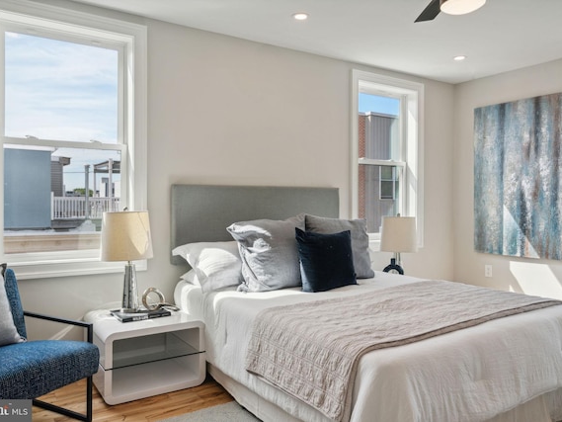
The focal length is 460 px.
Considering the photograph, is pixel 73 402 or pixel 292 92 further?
pixel 292 92

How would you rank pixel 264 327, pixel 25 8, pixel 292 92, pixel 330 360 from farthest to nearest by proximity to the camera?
pixel 292 92, pixel 25 8, pixel 264 327, pixel 330 360

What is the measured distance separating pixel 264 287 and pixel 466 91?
358 cm

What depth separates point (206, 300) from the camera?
2.99m

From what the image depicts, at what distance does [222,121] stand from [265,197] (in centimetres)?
71

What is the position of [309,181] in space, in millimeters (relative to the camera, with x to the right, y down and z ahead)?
(263, -272, 4267)

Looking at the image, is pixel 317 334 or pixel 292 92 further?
pixel 292 92

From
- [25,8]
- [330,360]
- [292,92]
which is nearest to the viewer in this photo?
[330,360]

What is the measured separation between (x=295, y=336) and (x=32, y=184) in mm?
2122

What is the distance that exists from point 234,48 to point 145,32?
739 millimetres

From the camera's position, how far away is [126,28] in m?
3.30

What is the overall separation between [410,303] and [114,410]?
1781 mm

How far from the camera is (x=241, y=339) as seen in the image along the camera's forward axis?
2544 mm

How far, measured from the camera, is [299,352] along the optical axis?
6.89 feet

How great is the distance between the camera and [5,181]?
3004 millimetres

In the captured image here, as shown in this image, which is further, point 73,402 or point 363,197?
point 363,197

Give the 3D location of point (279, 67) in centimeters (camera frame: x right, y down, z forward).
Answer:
(-2, -125, 404)

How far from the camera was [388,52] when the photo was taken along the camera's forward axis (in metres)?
4.18

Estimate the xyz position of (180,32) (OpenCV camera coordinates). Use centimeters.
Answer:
(-77, -136, 353)

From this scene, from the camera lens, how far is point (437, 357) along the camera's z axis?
1.89 metres

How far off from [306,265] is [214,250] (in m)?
0.66

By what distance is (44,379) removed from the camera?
84.7 inches

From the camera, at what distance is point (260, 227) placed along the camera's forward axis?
127 inches
